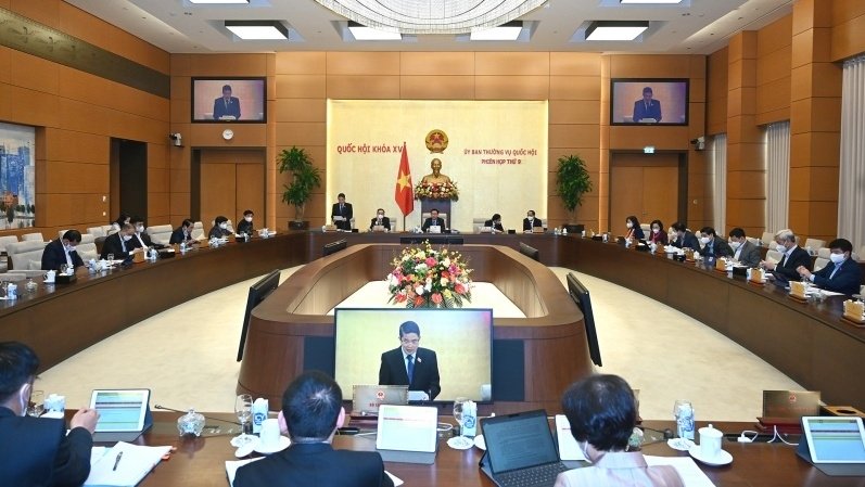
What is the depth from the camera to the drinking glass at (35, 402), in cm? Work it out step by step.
Opposite edges: (35, 390), (35, 416)
Real size parallel to the image plane ≈ 9.9 cm
Size in pixels = 416 − 390 = 26 px
Focal length ≈ 670 px
Depth = focal length × real size / size in pixels = 670 × 9.9 / 26 = 255.1 cm
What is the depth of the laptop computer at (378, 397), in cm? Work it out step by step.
Opposite edges: (351, 400), (407, 400)
Real size parallel to the image plane ≈ 21.8 cm
Size in pixels = 407 − 351 = 56 px
Depth = focal length × real size / size in pixels = 670 × 21.8 / 56 = 260.8 cm
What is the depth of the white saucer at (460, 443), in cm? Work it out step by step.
Opposite edges: (446, 442), (473, 442)
Real size parallel to the image plane ≈ 9.4 cm
Size in pixels = 473 − 446 = 27 px
Depth = focal length × real size / size in pixels = 670 × 9.4 / 27 = 233.3 cm
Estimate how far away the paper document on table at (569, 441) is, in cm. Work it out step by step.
Opposite edges: (555, 415), (576, 460)
Real size parallel to the image plane ≈ 16.6 cm
Size in pixels = √((576 − 555)² + (460 − 415)²) = 50 px
Depth = focal length × real size / size in pixels = 670 × 16.6 / 50 = 222.4 cm
